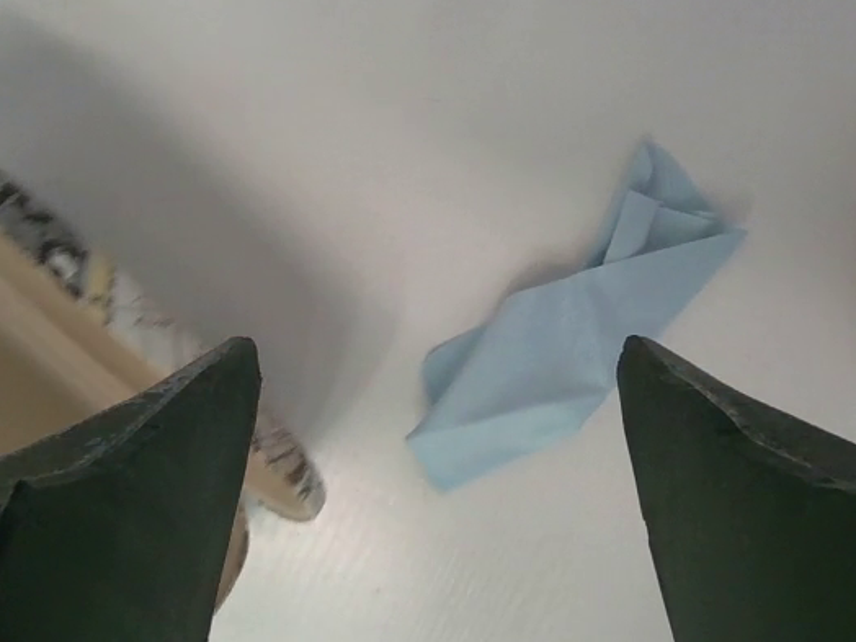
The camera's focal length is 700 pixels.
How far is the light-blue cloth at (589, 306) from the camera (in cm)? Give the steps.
Physical size ≈ 12.8 cm
Opposite edges: (425, 469), (701, 197)
Size in pixels = √((701 - 425)² + (469 - 197)²) = 388 px
Depth = focal length · physical size / size in pixels = 700 · 12.8 / 388 = 23.1 cm
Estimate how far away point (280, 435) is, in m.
0.194
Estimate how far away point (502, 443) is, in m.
0.228
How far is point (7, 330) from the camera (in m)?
0.213
